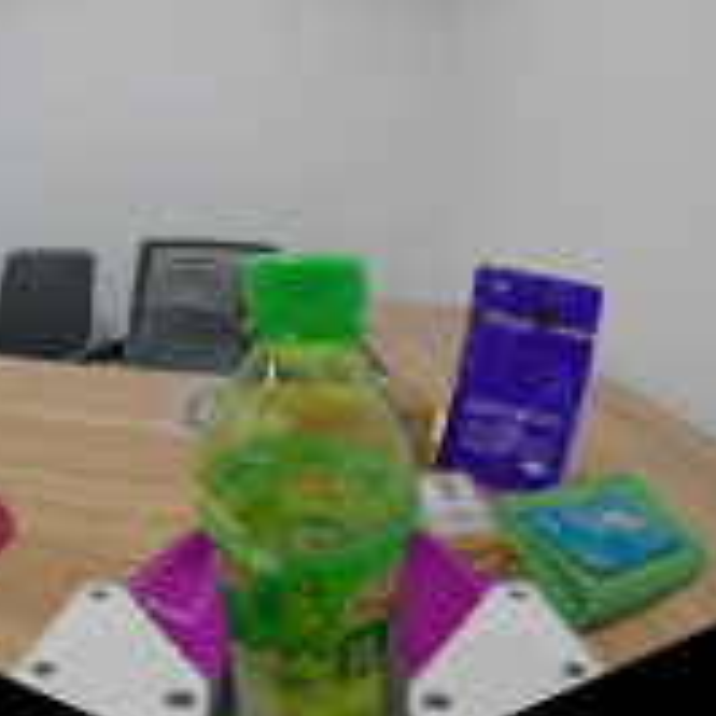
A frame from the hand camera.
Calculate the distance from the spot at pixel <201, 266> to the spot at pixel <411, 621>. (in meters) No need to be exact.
1.18
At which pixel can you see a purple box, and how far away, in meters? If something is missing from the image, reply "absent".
<524, 368>, 0.38m
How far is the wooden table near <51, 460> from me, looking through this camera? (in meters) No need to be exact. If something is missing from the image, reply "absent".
0.34
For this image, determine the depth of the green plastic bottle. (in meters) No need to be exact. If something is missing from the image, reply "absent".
0.09
